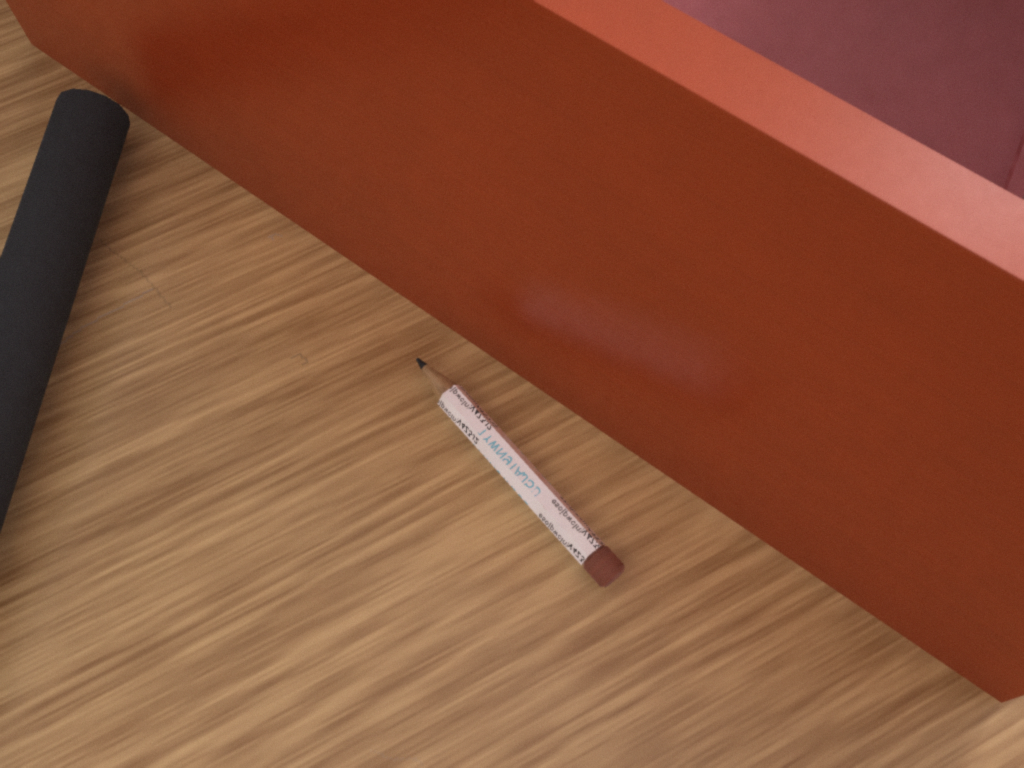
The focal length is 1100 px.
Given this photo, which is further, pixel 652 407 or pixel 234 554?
pixel 234 554

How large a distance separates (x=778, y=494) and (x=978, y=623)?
0.059 m

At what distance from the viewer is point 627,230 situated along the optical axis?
0.241 metres

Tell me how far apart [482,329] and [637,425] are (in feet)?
0.191

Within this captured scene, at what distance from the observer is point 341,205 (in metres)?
0.339

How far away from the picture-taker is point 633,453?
345 millimetres

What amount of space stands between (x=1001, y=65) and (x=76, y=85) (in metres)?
0.338

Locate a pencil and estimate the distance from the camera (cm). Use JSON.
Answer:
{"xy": [525, 478], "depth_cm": 33.2}

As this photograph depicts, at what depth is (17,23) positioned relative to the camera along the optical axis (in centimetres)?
41.6

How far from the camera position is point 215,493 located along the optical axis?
34.0 cm

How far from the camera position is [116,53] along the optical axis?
0.361 meters

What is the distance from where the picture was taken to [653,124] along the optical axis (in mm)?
205

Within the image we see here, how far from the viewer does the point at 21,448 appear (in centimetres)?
33.2

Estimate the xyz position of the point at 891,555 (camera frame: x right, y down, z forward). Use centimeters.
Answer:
(9.8, 4.4, 28.4)

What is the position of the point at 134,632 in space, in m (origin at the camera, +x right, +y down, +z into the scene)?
(-0.111, 0.073, 0.323)

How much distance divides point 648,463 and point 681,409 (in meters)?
0.050

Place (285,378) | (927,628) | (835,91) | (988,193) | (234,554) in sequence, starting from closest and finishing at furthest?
(988,193), (927,628), (234,554), (285,378), (835,91)

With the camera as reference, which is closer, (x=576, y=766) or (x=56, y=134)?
(x=576, y=766)
